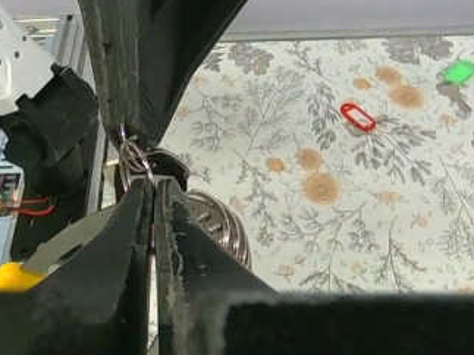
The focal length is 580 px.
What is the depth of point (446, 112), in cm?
66.8
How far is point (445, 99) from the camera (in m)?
0.68
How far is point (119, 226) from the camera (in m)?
0.11
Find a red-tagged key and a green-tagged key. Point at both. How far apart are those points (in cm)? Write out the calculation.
Red-tagged key: pixel (354, 115), depth ≈ 67.1 cm
Green-tagged key: pixel (462, 71), depth ≈ 70.8 cm
Gap across the image ≈ 15.8 cm
Depth gap = 70.8 - 67.1 = 3.7 cm
Straight-line distance = √(gap across the image² + depth gap²) = √(15.8² + 3.7²) = 16.2 cm
